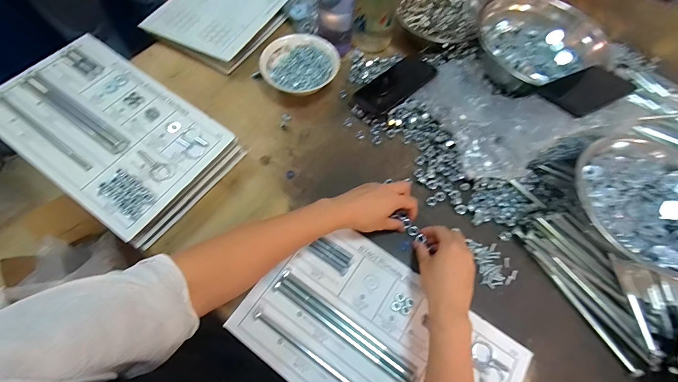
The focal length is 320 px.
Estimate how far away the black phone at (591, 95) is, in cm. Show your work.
Edges: (536, 92), (635, 86)
Physical size across the view ≈ 15.7 cm
Size in the image = √((635 - 536)² + (92 - 86)²) = 99 px
Depth = focal length × physical size / size in the image = 320 × 15.7 / 99 = 50.7 cm
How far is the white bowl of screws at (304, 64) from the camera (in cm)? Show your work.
Edges: (258, 63), (340, 63)
Physical size across the view ≈ 16.4 cm
Size in the image = 340 - 258 = 82 px
Depth = focal length × physical size / size in the image = 320 × 16.4 / 82 = 64.0 cm
